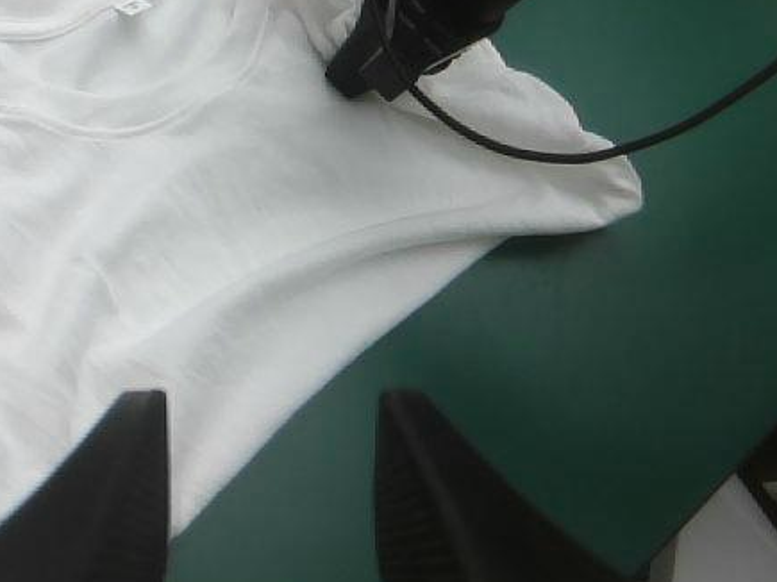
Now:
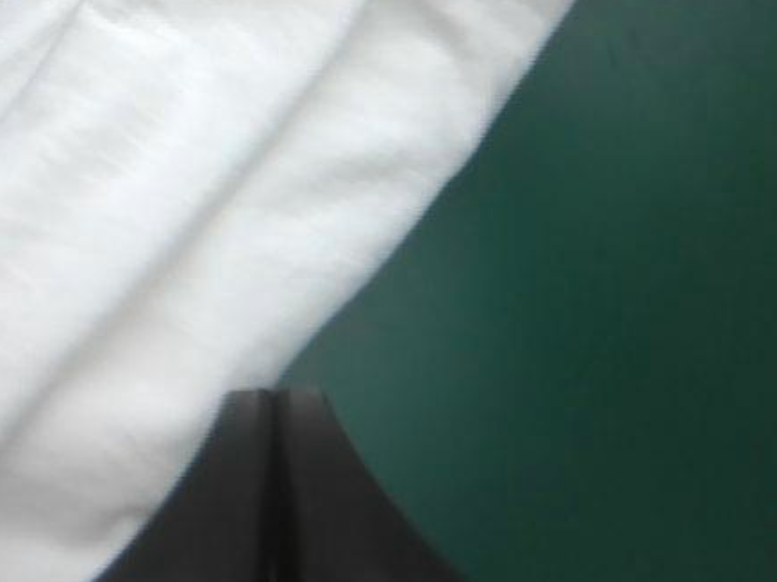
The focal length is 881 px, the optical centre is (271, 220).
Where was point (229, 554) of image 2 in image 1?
on the gripper
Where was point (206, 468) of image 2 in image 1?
on the gripper
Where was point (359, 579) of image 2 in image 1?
on the gripper
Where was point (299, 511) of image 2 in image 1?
on the gripper
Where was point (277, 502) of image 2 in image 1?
on the gripper
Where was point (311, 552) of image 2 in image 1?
on the gripper
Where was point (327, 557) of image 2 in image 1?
on the gripper
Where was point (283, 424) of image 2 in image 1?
on the gripper
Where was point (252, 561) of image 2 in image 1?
on the gripper
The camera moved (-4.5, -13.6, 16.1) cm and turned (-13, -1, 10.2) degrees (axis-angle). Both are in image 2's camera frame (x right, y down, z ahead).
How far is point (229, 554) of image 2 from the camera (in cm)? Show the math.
In image 1: it moves with the camera, so can't triangulate
Estimated depth ≈ 7.8 cm
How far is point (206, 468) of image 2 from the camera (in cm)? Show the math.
In image 1: it moves with the camera, so can't triangulate
Estimated depth ≈ 9.4 cm
